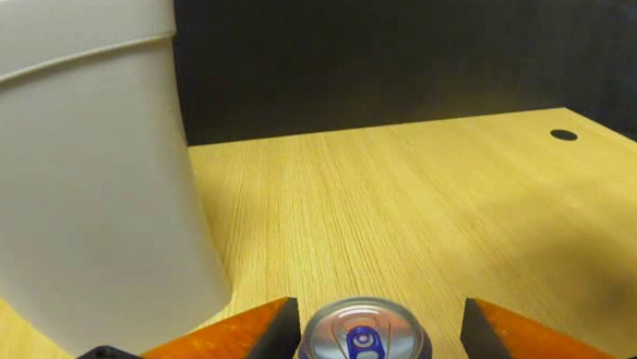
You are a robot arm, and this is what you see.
The pop can seen at (365, 357) appears at a camera distance of 12.6 centimeters.
The depth at the counter seen at (468, 213) is 39.2 centimeters.
The distance from the camera to the spot at pixel (395, 96) is 59.9 centimeters.
Relative to the camera, the spot at pixel (134, 344) sits at a depth of 25.6 centimeters.
The distance from the camera to the spot at pixel (321, 170) is 51.9 centimeters.
From where the picture was taken, the spot at pixel (263, 21) is about 46.8 centimeters away.
Between the spot at pixel (455, 259) and the spot at pixel (581, 6), the one lying at greater depth is the spot at pixel (581, 6).
The depth of the spot at pixel (296, 66) is 53.1 centimeters.
